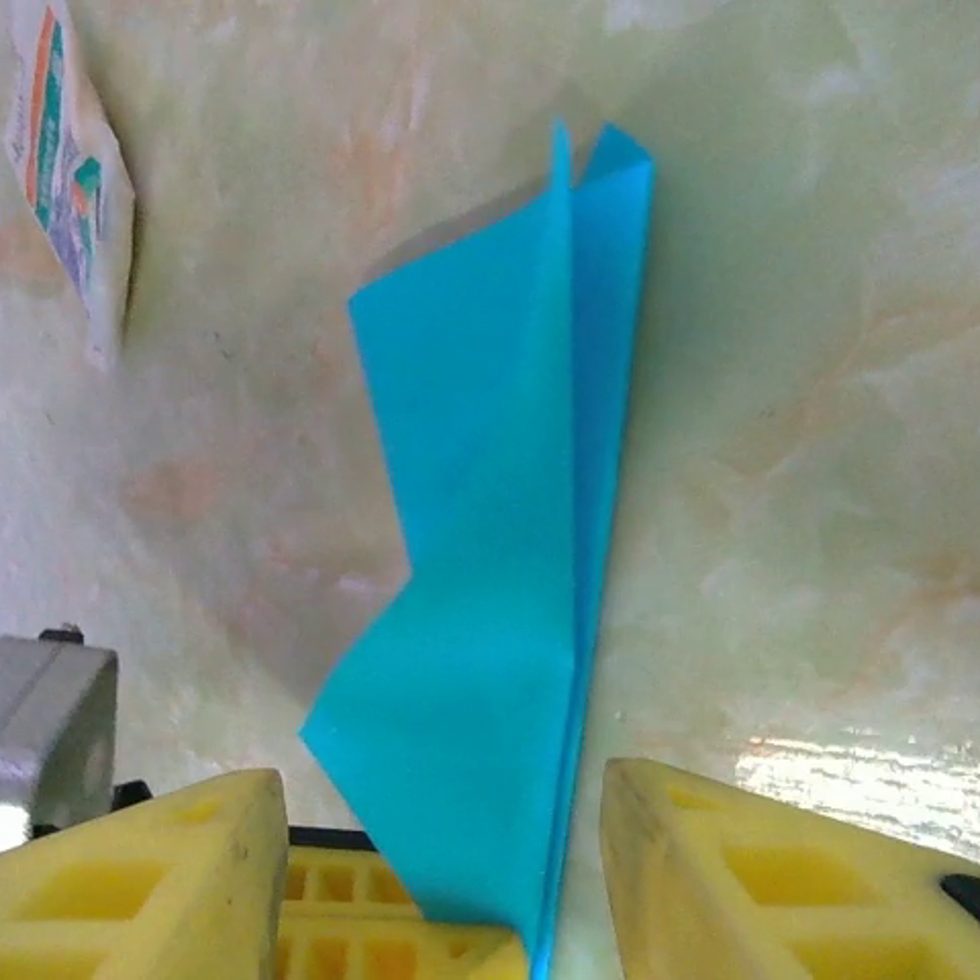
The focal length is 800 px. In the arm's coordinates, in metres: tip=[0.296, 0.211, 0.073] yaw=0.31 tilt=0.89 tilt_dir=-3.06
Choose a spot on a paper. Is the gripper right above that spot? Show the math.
Paper: at (444, 725)
Where the gripper would land: (727, 642)
Error right in the image ≈ -0.039 m
Error up in the image ≈ -0.021 m
Image right, in the arm's axes = (cos(yaw), sin(yaw)) = (cos(0.31), sin(0.31)) = (0.952, 0.305)
Image up, in the arm's axes = (-sin(yaw), cos(yaw)) = (-0.305, 0.952)
Move = error right · image right + error up · image up = -0.039 · (0.952, 0.305) + (-0.021) · (-0.305, 0.952) = (-0.031, -0.032) m
New position = tip + move = (0.296, 0.211) + (-0.031, -0.032) = (0.265, 0.179) m
Length of the move = √((-0.031)² + (-0.032)²) = 0.045 m
Lined up (within 0.02 m)? 0.045 ≥ 0.02, so no
